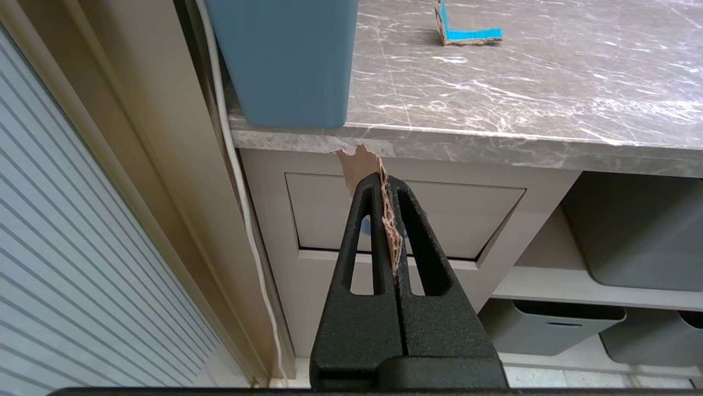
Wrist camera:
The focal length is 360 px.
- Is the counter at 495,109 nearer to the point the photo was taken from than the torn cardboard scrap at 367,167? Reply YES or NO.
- NO
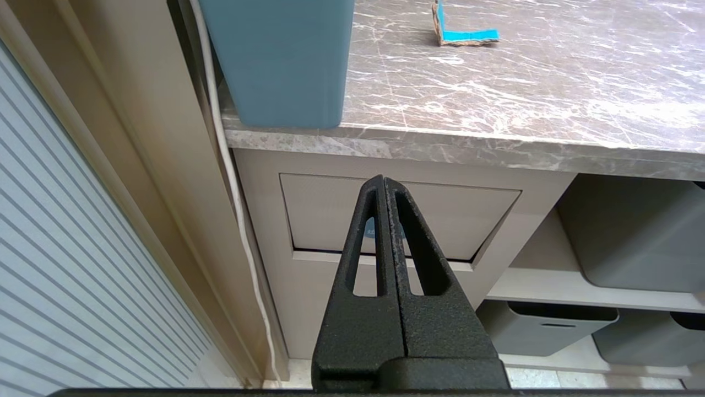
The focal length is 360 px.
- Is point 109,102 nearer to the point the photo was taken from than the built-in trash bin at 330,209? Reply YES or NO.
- YES
